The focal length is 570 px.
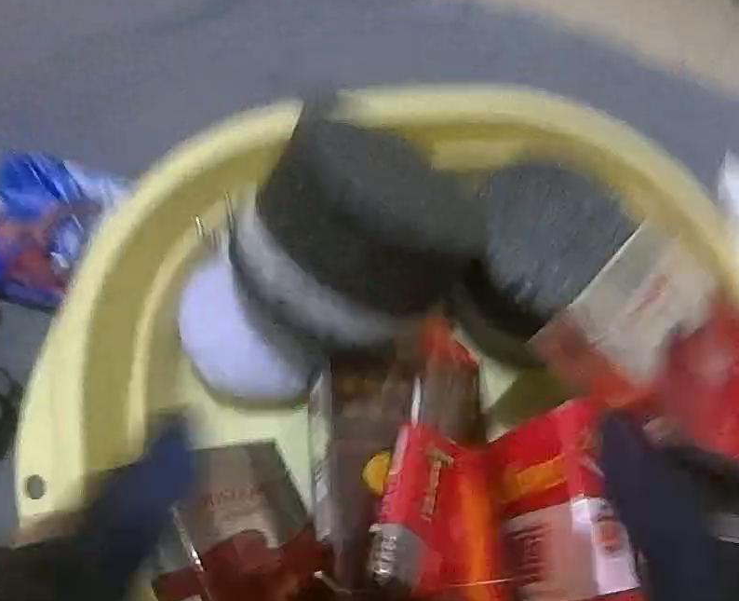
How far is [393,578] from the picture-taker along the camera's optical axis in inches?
5.13

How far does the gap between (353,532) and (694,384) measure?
0.098 metres

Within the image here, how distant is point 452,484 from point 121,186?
0.168m

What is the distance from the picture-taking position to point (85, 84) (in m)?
0.246

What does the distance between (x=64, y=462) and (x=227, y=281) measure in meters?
0.075

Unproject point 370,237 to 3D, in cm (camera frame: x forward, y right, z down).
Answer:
(14.4, 0.0, -1.6)

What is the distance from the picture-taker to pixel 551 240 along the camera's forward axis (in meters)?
0.174

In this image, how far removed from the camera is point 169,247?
0.589 feet

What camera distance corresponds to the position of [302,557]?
0.138 metres

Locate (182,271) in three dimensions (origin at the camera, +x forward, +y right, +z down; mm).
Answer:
(179, -61, -9)

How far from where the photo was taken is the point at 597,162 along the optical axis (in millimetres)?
223

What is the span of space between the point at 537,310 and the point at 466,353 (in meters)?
0.027

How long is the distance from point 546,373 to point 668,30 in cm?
139.1

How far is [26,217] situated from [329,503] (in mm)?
156

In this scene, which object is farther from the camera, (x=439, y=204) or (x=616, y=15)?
(x=616, y=15)

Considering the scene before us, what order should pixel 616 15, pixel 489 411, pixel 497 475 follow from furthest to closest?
pixel 616 15 → pixel 489 411 → pixel 497 475

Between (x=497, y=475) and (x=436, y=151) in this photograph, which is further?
(x=436, y=151)

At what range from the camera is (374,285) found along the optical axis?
0.154 metres

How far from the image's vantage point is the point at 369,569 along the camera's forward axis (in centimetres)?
13.3

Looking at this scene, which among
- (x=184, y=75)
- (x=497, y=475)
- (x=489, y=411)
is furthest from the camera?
(x=184, y=75)

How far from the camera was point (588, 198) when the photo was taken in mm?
186

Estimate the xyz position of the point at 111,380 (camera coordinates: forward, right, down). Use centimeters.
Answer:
(15.8, -7.7, 2.5)

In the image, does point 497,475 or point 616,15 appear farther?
point 616,15
